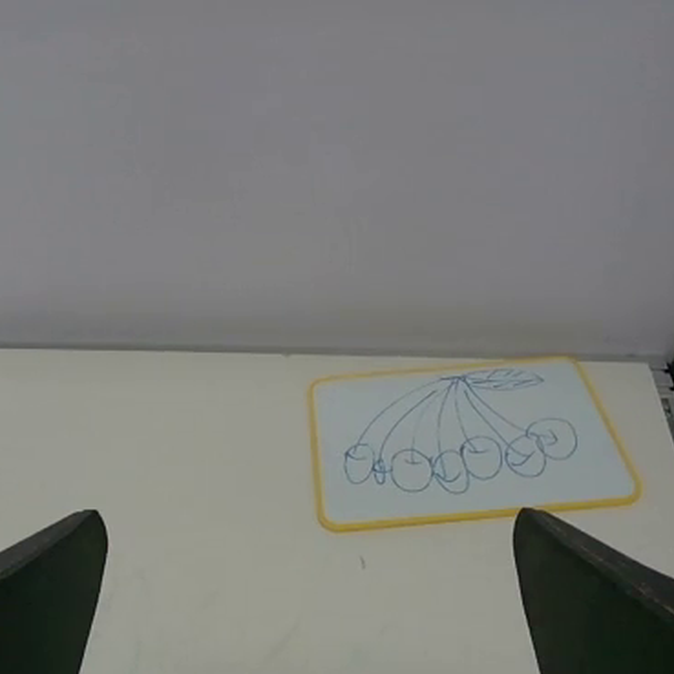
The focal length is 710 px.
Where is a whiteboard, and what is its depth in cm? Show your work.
Location: (483, 441)
Edges: (315, 456), (611, 429)
Size in pixels = √((611 − 315)² + (456 − 429)²) = 297 px
Physical size ≈ 29.8 cm
Depth = focal length × physical size ÷ size in pixels = 710 × 29.8 ÷ 297 = 71.2 cm
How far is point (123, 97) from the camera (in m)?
0.671
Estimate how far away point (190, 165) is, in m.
0.709
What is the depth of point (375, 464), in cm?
69.8
